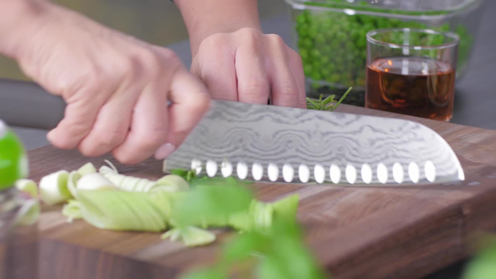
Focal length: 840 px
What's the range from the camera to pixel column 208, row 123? 54.0cm.
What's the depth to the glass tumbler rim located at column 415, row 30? 69.0cm.
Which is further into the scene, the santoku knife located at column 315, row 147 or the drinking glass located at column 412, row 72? The drinking glass.
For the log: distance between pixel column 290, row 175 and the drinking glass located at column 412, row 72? 17.5cm.
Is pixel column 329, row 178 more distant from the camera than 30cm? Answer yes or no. Yes.
